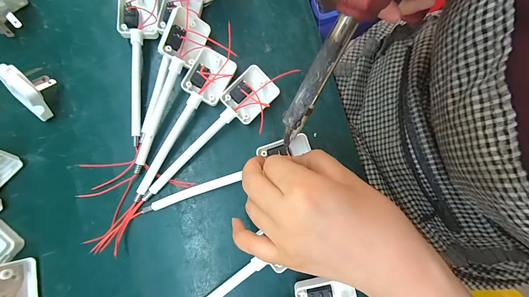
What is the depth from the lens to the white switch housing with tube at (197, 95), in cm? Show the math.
Edges: (221, 54), (134, 202)
True size parallel to the image plane ~ 16.1 cm
Apparent size = sqrt((221 - 134)**2 + (202 - 54)**2) = 172 px
Focal length ~ 260 px
Depth = focal length * true size / apparent size = 260 * 16.1 / 172 = 24.3 cm
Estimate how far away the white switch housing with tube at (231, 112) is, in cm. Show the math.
Edges: (144, 200), (268, 76)
True size parallel to the image plane ~ 16.3 cm
Apparent size = sqrt((268 - 144)**2 + (200 - 76)**2) = 175 px
Depth = focal length * true size / apparent size = 260 * 16.3 / 175 = 24.2 cm
